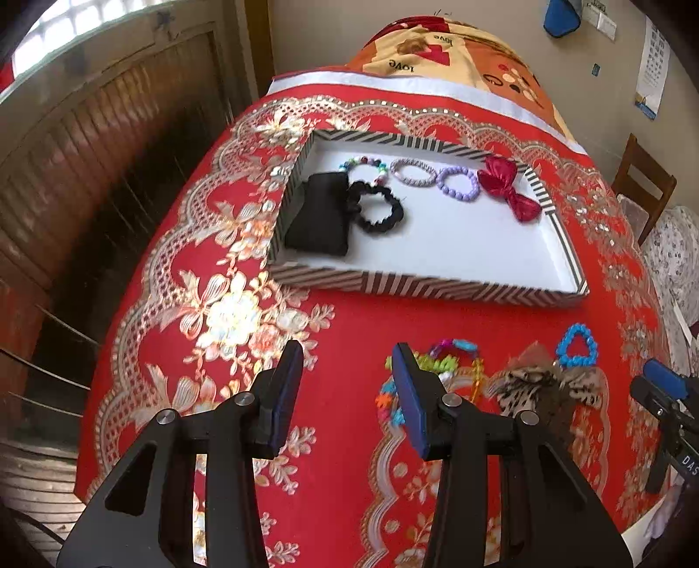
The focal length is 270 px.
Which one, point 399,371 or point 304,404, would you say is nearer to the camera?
point 399,371

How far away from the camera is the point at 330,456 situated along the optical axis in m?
0.171

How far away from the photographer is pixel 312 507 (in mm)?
149

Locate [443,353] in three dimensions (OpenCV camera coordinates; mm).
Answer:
(81, 56, 208)

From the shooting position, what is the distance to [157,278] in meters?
0.243

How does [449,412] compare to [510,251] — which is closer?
[449,412]

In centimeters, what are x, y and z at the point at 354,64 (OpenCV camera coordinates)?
(1.9, -45.6, 41.7)

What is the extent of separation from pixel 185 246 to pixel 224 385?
165 millimetres

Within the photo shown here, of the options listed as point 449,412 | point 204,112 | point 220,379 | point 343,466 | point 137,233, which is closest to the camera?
point 449,412

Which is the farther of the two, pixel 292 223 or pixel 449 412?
pixel 292 223

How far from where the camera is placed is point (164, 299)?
23.1cm

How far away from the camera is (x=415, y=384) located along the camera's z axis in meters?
0.088

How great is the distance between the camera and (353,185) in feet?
0.895

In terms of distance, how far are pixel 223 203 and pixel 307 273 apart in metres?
0.173

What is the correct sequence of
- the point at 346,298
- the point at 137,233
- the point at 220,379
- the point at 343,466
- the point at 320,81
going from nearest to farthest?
the point at 343,466 → the point at 220,379 → the point at 346,298 → the point at 137,233 → the point at 320,81

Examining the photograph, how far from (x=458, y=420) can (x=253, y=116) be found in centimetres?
51.1

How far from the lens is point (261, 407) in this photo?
75 millimetres

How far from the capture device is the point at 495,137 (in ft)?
1.203

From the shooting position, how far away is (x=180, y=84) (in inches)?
13.57

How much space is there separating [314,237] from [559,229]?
297 millimetres

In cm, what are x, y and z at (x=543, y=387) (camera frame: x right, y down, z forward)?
(17.4, 9.0, 17.8)

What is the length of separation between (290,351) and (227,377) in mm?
128

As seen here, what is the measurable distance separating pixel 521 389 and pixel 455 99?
46.9cm
